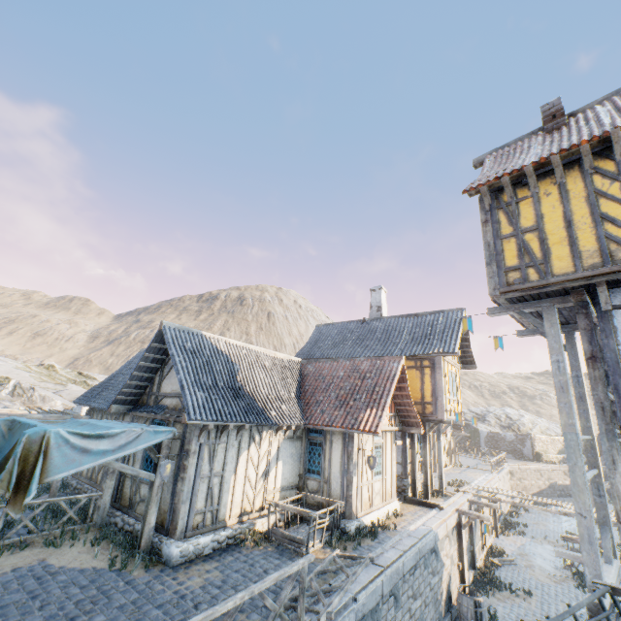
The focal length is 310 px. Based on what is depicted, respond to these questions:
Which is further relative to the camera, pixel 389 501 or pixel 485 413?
pixel 485 413

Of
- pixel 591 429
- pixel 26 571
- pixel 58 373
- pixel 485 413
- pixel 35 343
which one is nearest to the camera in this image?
pixel 26 571

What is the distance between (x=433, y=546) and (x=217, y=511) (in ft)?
26.1

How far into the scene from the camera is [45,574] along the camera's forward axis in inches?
272

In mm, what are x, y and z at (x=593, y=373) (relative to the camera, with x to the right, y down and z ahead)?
(5996, 1327, 6582)

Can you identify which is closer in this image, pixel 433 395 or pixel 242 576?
pixel 242 576

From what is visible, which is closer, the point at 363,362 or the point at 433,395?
the point at 363,362

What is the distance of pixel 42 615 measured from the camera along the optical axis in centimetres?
566

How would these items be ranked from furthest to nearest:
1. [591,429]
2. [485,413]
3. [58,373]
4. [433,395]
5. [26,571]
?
[485,413] → [58,373] → [433,395] → [591,429] → [26,571]

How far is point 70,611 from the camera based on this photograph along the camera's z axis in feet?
19.1

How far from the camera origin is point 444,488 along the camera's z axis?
17.9 meters

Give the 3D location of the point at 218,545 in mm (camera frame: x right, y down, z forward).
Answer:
(-2589, 6643, 8766)

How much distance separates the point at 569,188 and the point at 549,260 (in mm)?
1744

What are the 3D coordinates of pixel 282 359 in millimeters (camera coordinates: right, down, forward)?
(-1357, 2404, 15234)

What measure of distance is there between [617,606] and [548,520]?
28.3 metres

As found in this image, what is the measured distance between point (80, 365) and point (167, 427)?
76534 millimetres

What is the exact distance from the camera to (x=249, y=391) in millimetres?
11531

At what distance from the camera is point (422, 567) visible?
10258 millimetres

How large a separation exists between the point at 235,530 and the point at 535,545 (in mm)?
21431

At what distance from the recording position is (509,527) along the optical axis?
22859 millimetres

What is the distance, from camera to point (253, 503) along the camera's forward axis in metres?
10.3

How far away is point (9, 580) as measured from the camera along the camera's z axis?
6.61 m

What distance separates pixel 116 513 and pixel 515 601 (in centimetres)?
1660
